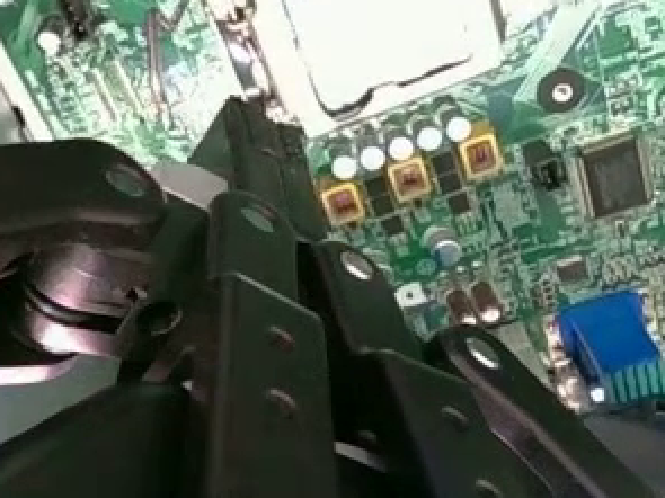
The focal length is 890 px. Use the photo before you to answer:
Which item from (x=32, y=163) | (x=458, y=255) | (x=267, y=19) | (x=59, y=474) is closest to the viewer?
(x=59, y=474)

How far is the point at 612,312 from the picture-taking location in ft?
0.872

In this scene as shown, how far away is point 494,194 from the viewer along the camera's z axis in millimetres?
250

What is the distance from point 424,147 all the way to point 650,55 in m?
0.059

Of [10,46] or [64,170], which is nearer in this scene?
[64,170]

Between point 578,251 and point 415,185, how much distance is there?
0.183 ft

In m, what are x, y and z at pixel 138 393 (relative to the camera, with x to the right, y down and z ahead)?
(-0.019, 0.014, 0.085)

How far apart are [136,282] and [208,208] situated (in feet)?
0.061

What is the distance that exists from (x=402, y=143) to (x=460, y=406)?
0.441 feet

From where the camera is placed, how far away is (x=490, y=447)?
0.097 metres

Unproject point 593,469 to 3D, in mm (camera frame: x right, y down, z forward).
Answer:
(30, 26, 112)

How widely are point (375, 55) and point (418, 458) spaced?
0.144 meters

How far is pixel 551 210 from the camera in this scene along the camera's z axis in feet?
0.834

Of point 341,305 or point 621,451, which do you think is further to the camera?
point 621,451

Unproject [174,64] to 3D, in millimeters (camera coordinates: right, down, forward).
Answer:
(-39, -46, 218)

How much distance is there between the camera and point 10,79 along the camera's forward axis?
0.730ft

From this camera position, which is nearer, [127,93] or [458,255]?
[127,93]

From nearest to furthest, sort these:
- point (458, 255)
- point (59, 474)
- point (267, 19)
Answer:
point (59, 474), point (267, 19), point (458, 255)

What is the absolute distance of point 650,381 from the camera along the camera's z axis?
0.252 meters

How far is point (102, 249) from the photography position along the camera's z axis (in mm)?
107

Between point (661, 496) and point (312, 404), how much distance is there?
0.147 meters

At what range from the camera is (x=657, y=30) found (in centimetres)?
22.9

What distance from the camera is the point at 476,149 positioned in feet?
0.762
